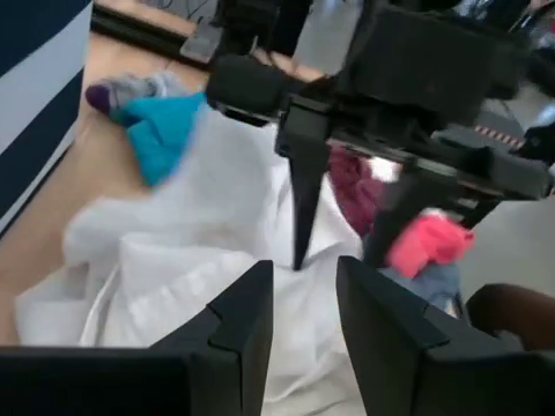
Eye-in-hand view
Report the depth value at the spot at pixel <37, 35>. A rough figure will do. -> Around 0.26 metres.
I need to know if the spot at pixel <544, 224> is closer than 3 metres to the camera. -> Yes.
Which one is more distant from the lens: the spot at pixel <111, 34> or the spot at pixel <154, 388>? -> It's the spot at pixel <111, 34>.
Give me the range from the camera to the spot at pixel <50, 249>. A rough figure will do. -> Roughly 0.34 metres from the viewpoint.
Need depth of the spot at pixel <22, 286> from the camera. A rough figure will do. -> Around 0.31 metres.
